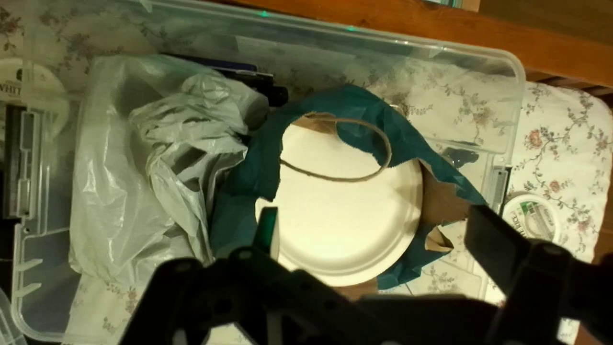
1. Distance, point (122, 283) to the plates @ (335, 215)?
0.285 metres
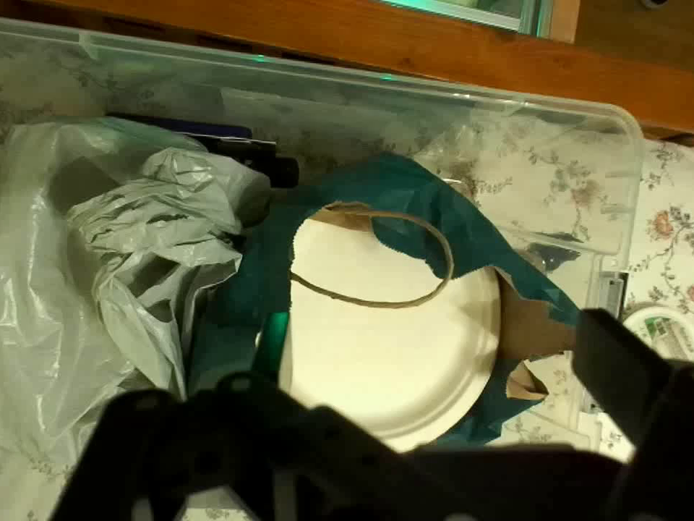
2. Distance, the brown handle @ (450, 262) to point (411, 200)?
0.067 metres
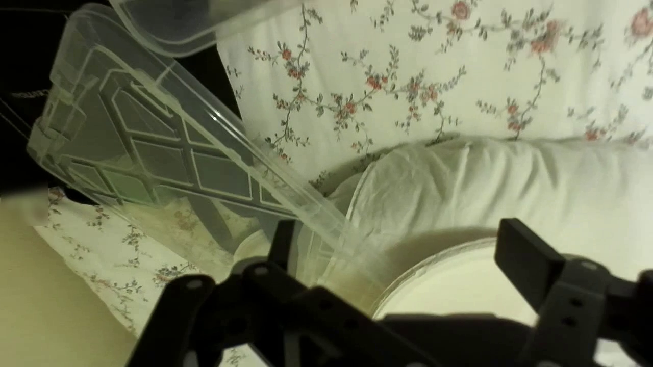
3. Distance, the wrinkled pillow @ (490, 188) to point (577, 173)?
0.115 metres
